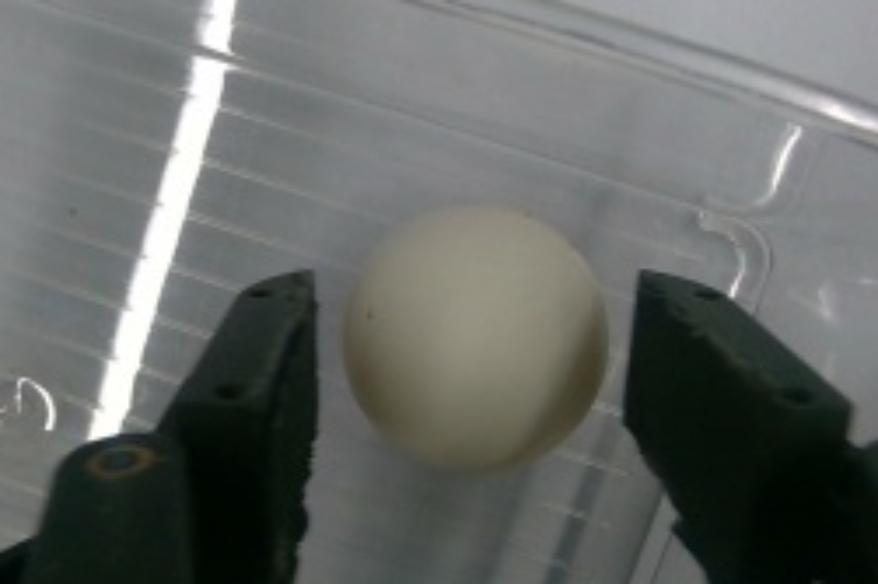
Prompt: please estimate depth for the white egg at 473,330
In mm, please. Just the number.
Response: 91

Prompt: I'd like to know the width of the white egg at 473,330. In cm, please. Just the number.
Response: 3.4

